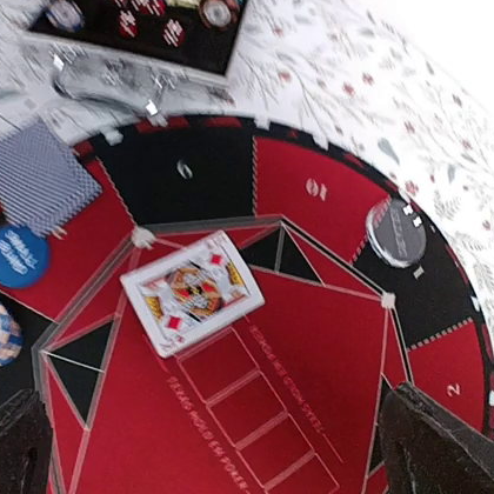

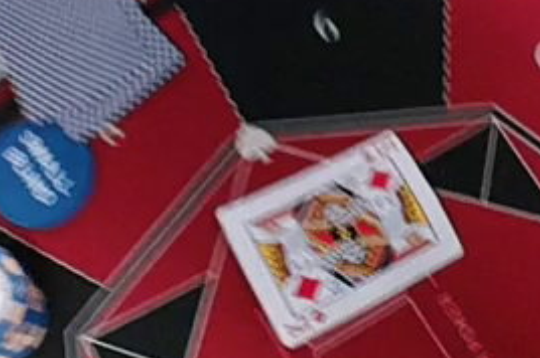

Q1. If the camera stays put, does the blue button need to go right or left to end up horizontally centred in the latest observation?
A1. Right.

